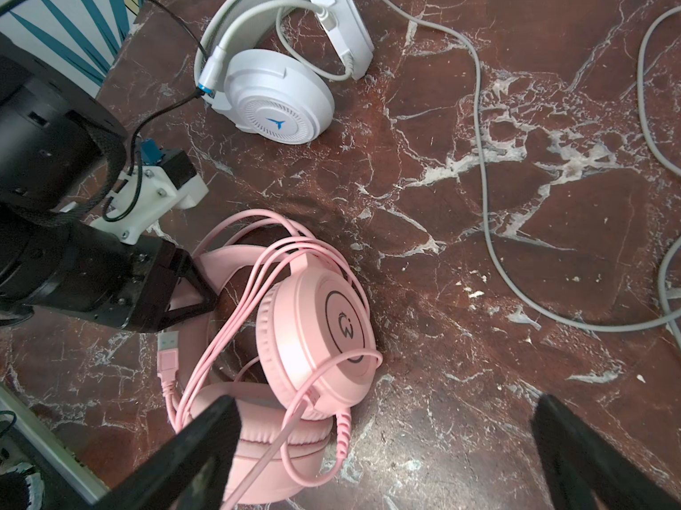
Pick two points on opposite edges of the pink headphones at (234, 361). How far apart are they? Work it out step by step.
Actual span ≈ 17.9 cm
Edge pixels: (161, 381), (371, 327)
Span in pixels = √((371 - 161)² + (381 - 327)²) = 217 px
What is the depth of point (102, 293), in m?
0.212
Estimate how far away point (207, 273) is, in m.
0.294
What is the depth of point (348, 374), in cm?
19.8
